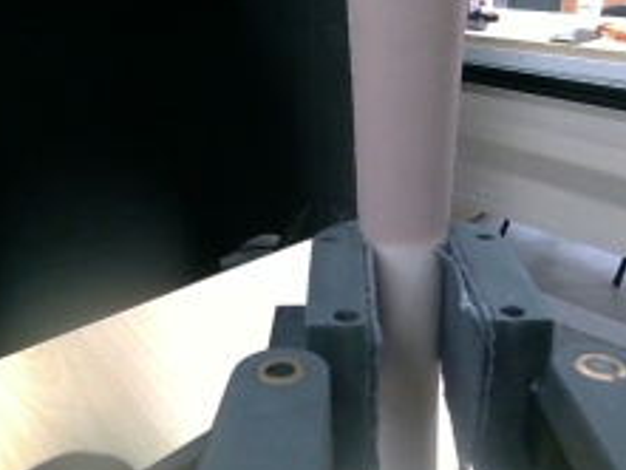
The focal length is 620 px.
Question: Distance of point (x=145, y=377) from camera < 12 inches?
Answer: no

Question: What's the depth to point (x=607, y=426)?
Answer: ~6 centimetres

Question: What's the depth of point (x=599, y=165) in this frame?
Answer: ~150 centimetres

